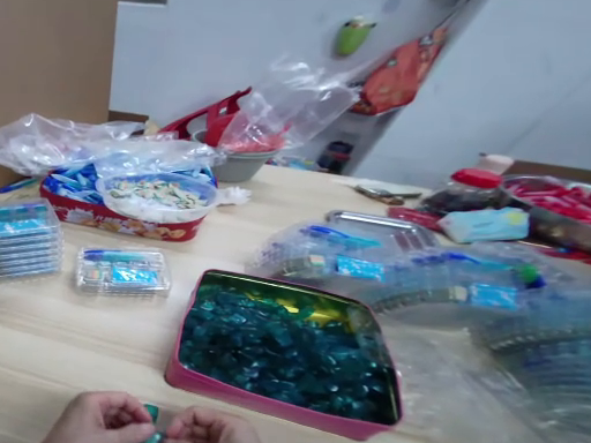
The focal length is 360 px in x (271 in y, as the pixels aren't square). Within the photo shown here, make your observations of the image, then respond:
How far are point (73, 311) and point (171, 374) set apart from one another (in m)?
0.183

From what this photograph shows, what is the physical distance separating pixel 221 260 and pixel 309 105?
0.605 meters

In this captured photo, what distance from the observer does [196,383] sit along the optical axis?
40.7 centimetres

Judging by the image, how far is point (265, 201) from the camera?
101.2 centimetres

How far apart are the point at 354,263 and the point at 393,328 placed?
0.420ft

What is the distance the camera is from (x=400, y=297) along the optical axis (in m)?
0.643

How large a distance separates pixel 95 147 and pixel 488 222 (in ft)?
2.903

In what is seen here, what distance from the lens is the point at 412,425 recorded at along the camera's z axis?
0.493 meters

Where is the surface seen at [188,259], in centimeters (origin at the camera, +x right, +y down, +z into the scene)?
(-17.1, 8.5, 66.5)

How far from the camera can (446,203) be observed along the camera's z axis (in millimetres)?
1230

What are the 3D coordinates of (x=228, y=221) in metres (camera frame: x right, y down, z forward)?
(-0.131, -0.006, 0.849)

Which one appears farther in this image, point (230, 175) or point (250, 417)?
point (230, 175)

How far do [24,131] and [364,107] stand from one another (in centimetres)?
153.4

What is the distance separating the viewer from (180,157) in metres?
0.832

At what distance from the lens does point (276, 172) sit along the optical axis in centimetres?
122.3

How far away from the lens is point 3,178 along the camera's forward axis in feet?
2.182

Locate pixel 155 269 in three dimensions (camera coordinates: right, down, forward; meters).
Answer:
(-0.201, 0.095, 0.567)

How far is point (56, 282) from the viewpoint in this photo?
0.477 meters

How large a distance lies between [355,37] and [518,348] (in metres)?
1.749
